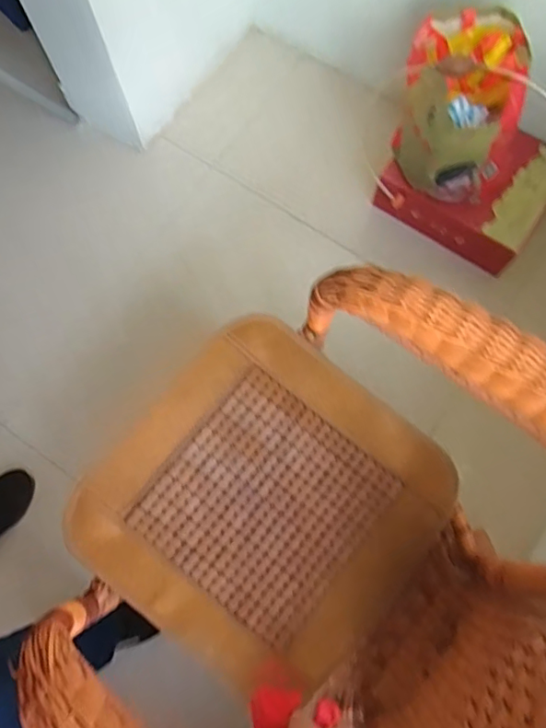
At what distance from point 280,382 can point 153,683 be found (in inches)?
27.58

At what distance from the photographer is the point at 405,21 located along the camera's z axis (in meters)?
1.238

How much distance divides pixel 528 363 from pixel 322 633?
0.457 m

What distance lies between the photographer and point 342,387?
81.2 centimetres

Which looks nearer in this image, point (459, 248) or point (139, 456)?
point (139, 456)

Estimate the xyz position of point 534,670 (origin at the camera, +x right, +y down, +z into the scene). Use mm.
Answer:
(274, 322, 559)

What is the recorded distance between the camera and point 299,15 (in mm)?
1396

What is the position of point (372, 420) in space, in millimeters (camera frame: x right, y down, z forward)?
(149, 84, 804)

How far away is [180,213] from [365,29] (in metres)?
0.630

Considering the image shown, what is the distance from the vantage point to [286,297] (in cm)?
141.8

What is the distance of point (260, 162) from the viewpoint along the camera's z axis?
1.373 metres

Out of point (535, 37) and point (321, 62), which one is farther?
point (321, 62)

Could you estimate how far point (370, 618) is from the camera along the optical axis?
2.372ft

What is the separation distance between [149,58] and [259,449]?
4.258 ft

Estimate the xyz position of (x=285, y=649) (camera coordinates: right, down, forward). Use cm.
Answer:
(1.8, 39.1, 73.1)

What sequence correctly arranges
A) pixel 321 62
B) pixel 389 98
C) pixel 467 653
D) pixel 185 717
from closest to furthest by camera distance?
pixel 467 653 < pixel 185 717 < pixel 389 98 < pixel 321 62

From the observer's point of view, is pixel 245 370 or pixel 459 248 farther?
pixel 459 248

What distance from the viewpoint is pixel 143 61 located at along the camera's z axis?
1547mm

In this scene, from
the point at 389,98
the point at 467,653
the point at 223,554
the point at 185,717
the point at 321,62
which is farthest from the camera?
the point at 321,62

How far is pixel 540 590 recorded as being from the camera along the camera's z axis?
0.620 meters

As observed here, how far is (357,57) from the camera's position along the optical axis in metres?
1.388

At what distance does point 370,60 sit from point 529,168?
1.589 ft

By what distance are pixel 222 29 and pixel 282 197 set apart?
54.3cm
